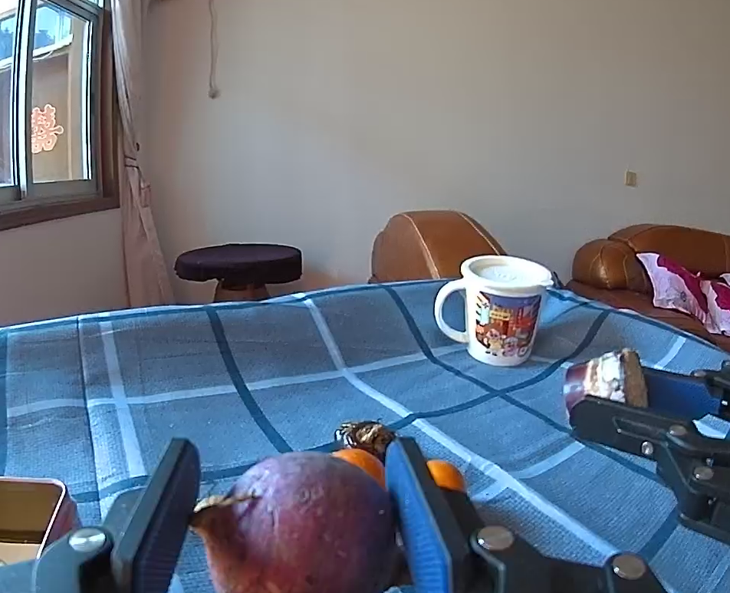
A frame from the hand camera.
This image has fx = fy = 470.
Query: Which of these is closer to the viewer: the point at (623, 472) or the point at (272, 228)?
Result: the point at (623, 472)
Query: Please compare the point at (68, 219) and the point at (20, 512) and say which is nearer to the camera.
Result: the point at (20, 512)
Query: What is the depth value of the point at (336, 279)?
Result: 8.6 feet
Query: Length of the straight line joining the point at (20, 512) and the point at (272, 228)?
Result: 8.0 feet
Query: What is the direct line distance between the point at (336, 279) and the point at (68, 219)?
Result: 4.8 feet
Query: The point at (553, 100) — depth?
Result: 8.0 feet
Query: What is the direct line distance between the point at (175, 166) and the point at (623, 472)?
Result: 8.5 feet
